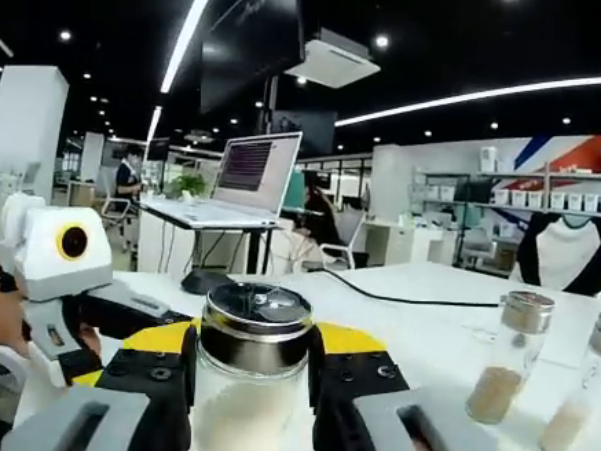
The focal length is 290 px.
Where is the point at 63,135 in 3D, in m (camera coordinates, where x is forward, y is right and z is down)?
(4.351, -4.873, -1.796)

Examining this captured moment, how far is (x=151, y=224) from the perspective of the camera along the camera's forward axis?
6.104 ft

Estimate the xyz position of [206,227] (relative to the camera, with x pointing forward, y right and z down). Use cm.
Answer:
(58.9, -19.5, 0.6)

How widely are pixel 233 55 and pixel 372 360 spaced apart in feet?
3.049

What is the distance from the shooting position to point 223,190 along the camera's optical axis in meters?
0.893

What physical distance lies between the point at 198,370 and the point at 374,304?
1.637 feet

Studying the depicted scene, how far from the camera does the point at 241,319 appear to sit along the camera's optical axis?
0.313ft

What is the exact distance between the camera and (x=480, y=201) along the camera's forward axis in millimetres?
3181

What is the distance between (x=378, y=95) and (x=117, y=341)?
492.0 cm

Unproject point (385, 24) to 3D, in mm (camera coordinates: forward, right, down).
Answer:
(2531, 1037, -2137)

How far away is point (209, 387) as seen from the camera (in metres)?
0.097

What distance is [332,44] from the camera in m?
2.564

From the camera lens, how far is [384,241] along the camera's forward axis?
147.02 inches

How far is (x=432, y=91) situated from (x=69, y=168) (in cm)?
700.4

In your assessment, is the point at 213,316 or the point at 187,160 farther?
the point at 187,160

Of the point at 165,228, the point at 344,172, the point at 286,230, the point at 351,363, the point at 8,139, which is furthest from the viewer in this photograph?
the point at 344,172

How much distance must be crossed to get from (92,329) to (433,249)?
389.1cm

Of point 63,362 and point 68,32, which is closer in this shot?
point 63,362

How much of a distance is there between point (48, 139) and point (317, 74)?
4.382 m

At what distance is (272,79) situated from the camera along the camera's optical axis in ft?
2.708

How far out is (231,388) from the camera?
9.5 centimetres

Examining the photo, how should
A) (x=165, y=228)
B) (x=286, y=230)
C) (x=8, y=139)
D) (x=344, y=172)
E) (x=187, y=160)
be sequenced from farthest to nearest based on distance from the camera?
1. (x=344, y=172)
2. (x=187, y=160)
3. (x=8, y=139)
4. (x=286, y=230)
5. (x=165, y=228)

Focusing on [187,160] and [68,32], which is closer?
[68,32]
